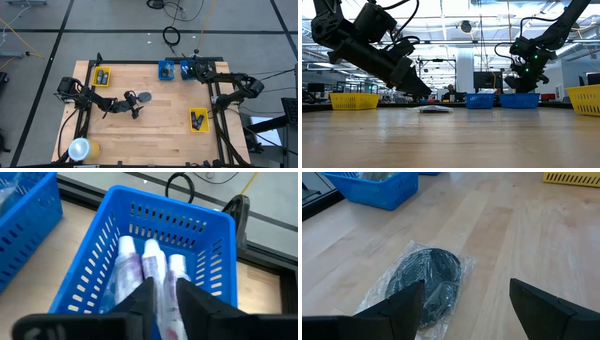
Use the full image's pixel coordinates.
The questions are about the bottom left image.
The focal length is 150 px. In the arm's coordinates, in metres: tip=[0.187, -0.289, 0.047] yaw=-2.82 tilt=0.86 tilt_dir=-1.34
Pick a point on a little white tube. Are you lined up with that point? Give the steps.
Little white tube: at (160, 273)
Where the gripper would land if lowered vertically: (159, 289)
Offset right in the image ≈ 0.001 m
Offset up in the image ≈ 0.015 m
Image right, in the arm's axes = (cos(yaw), sin(yaw)) = (cos(-2.82), sin(-2.82)) = (-0.949, -0.316)
Image up, in the arm's axes = (-sin(yaw), cos(yaw)) = (0.316, -0.949)
Move = offset right * image right + offset up * image up = 0.001 * (-0.949, -0.316) + 0.015 * (0.316, -0.949) = (0.004, -0.015) m
Goal = tip + move = (0.187, -0.289) + (0.004, -0.015) = (0.191, -0.304) m
Distance to move = sqrt(0.004^2 + (-0.015)^2) = 0.016 m
Lined up (within 0.02 m)? 0.016 < 0.02, so yes
